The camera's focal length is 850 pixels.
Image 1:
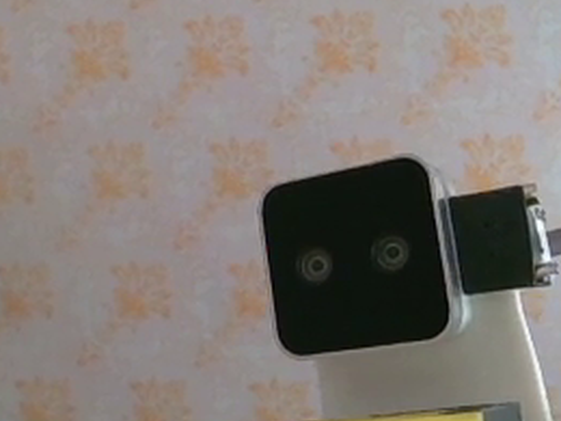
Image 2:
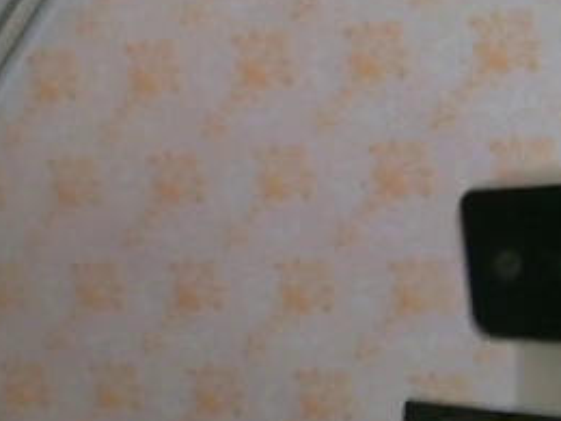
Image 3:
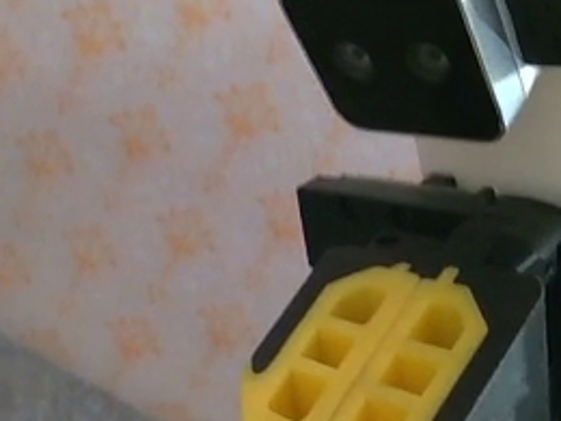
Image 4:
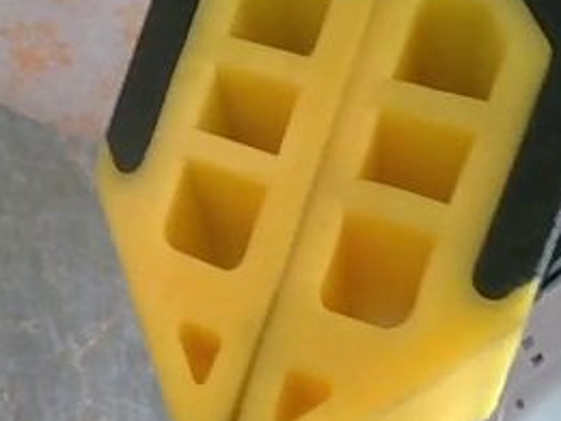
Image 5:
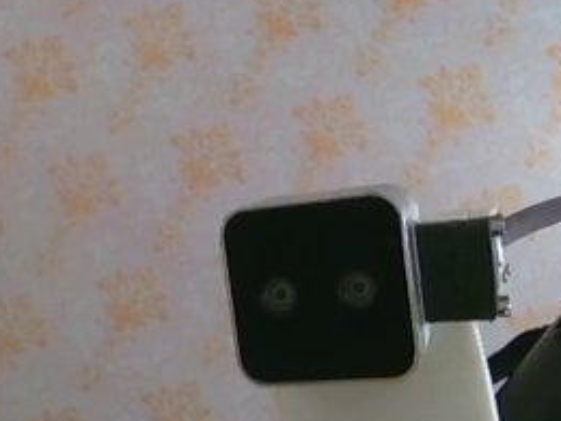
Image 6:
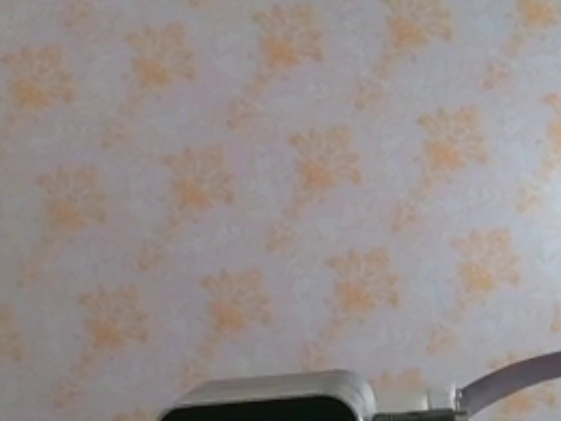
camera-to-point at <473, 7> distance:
0.640 metres
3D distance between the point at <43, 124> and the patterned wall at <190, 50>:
0.121 metres
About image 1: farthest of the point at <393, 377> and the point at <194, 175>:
the point at <194, 175>
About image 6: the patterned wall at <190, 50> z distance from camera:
0.628 metres
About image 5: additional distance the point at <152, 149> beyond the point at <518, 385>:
0.374 metres
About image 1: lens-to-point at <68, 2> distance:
0.645 metres
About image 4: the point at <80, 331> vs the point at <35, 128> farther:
the point at <35, 128>
